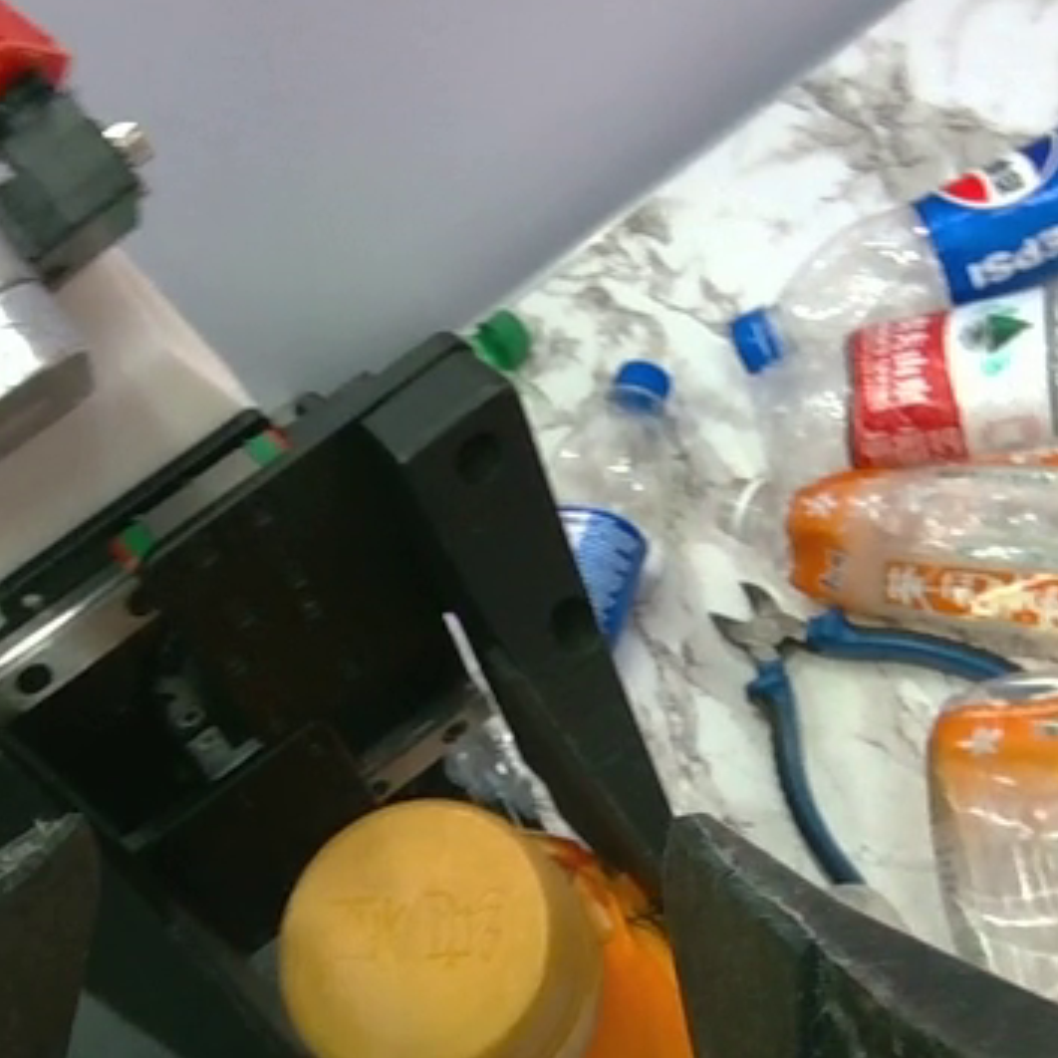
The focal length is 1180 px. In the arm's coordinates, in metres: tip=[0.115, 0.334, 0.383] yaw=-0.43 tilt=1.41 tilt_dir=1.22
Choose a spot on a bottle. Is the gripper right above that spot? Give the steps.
Bottle: pixel (476, 978)
Where the gripper would land: (405, 863)
Error right in the picture: about 0.010 m
Error up in the picture: about -0.016 m
Picture right, in the arm's axes = (cos(yaw), sin(yaw)) = (cos(-0.43), sin(-0.43)) = (0.909, -0.417)
Picture up, in the arm's axes = (-sin(yaw), cos(yaw)) = (0.417, 0.909)
Move = error right * picture right + error up * picture up = 0.010 * (0.909, -0.417) + (-0.016) * (0.417, 0.909) = (0.002, -0.019) m
Goal = tip + move = (0.115, 0.334) + (0.002, -0.019) = (0.117, 0.315) m
Length of the move = sqrt(0.002^2 + (-0.019)^2) = 0.019 m
Lined up (within 0.02 m)? 0.019 < 0.02, so yes
